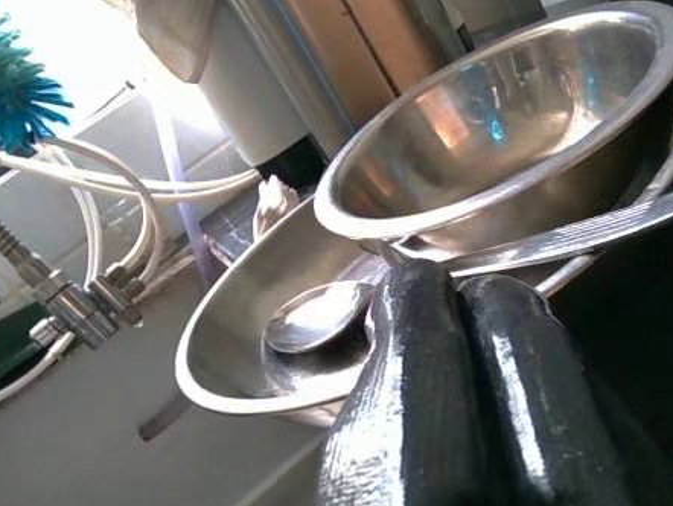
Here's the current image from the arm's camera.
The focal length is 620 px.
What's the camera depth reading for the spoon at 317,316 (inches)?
9 inches.
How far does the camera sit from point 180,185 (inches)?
19 inches.
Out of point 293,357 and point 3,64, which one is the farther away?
Point 3,64.
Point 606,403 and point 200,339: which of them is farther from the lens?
Point 200,339.
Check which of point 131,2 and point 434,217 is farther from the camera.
Point 131,2.
